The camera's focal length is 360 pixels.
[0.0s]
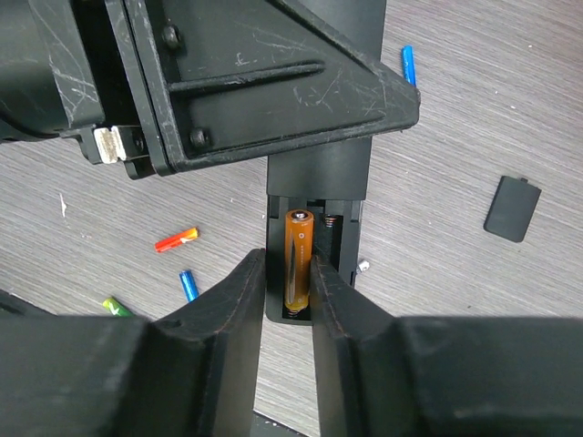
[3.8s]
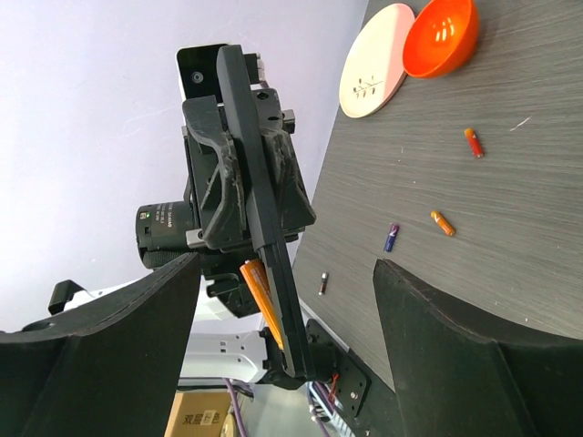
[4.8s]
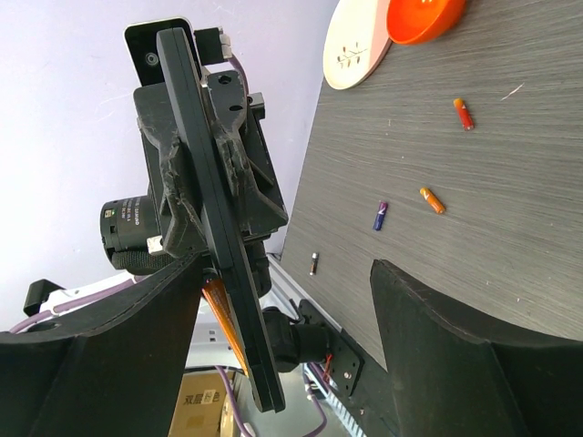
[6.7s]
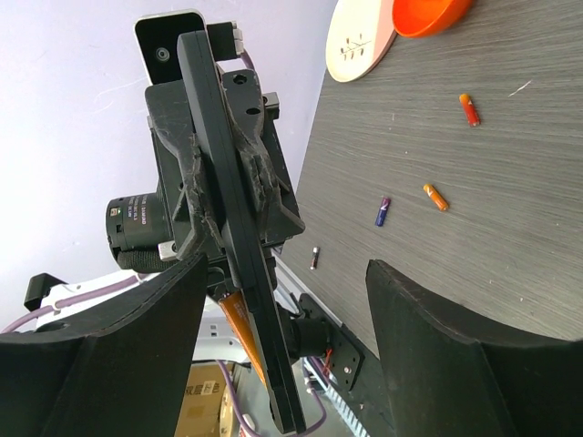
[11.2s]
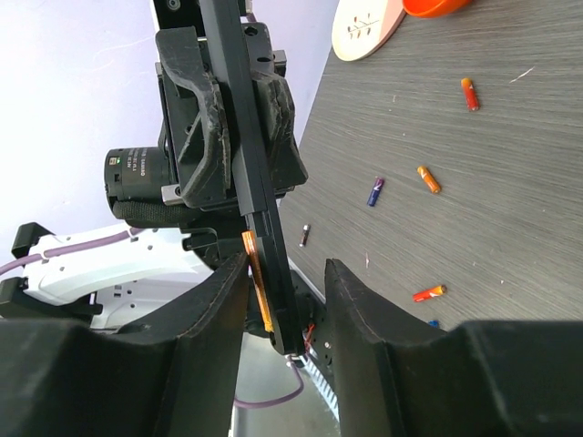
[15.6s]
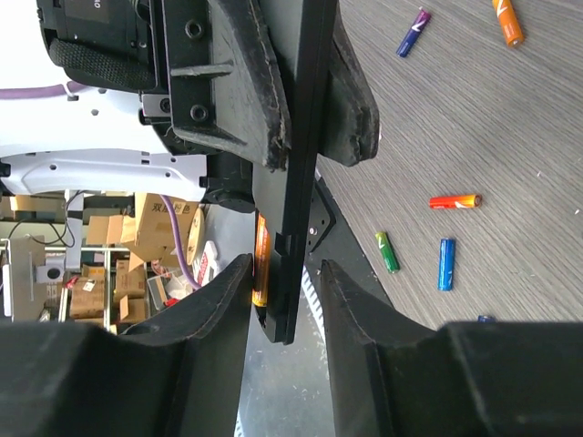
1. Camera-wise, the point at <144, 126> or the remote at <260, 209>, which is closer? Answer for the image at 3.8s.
The remote at <260, 209>
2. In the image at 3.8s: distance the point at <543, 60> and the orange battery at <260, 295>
42.3cm
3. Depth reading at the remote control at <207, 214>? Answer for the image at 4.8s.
12.7cm
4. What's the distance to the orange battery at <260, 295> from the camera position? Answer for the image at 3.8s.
16.1cm
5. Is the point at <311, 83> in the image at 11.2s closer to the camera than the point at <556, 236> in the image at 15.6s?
No
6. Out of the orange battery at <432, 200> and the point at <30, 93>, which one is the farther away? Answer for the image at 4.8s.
The point at <30, 93>
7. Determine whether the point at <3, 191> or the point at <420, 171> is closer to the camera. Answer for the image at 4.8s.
The point at <420, 171>
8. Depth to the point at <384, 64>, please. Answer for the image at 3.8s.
63.8cm
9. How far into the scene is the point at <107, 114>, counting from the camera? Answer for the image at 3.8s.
65.5cm
